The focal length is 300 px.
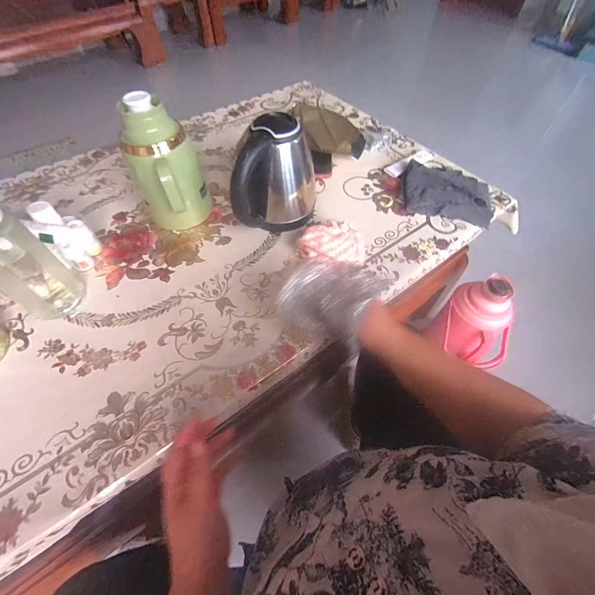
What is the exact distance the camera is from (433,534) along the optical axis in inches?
8.80

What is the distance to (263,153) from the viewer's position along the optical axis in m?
0.487

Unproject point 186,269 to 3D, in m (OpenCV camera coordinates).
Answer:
(-0.212, -0.054, 0.569)

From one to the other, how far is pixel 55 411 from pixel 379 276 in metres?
0.559

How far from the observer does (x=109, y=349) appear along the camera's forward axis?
18.83 inches

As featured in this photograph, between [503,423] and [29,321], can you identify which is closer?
[503,423]

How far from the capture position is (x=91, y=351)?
478 millimetres

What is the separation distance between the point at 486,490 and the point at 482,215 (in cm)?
58.2

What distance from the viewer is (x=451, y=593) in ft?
0.630

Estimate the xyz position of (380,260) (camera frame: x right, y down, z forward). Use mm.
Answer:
(165, -73, 584)

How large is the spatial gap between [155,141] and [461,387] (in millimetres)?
604

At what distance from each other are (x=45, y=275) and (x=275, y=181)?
41.4 centimetres

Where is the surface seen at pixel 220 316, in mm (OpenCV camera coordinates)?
(-131, 33, 515)

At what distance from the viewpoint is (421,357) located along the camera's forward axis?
0.387 m

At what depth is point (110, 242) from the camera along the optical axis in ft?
1.991

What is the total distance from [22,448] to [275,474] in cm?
53.4

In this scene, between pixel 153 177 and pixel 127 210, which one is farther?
pixel 127 210

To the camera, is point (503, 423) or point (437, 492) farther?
point (503, 423)

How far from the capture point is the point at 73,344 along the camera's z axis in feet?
1.590

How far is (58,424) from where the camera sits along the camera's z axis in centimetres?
41.6

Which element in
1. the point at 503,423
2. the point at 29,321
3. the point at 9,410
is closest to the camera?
the point at 503,423

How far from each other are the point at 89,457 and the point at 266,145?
1.704 ft

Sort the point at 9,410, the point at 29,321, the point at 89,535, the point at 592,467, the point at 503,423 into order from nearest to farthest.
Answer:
1. the point at 592,467
2. the point at 503,423
3. the point at 9,410
4. the point at 29,321
5. the point at 89,535
